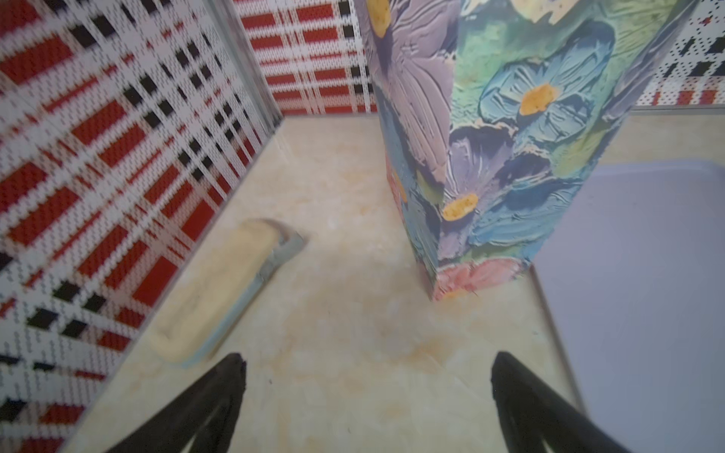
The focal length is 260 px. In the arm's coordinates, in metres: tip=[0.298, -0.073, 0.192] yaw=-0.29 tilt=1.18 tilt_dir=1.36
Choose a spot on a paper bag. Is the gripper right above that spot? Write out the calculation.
Paper bag: pixel (510, 137)
Where the gripper would land: (402, 421)
Error right in the picture ≈ 0.083 m
Error up in the picture ≈ 0.102 m
Picture right, in the arm's axes = (cos(yaw), sin(yaw)) = (cos(-0.29), sin(-0.29)) = (0.958, -0.286)
Picture up, in the arm's axes = (-sin(yaw), cos(yaw)) = (0.286, 0.958)
Move = error right × picture right + error up × picture up = 0.083 × (0.958, -0.286) + 0.102 × (0.286, 0.958) = (0.109, 0.074) m
Target = tip + move = (0.298, -0.073) + (0.109, 0.074) = (0.407, 0.001) m
Length of the move = √(0.109² + 0.074²) = 0.132 m
Lined up (within 0.02 m)? 0.132 ≥ 0.02, so no
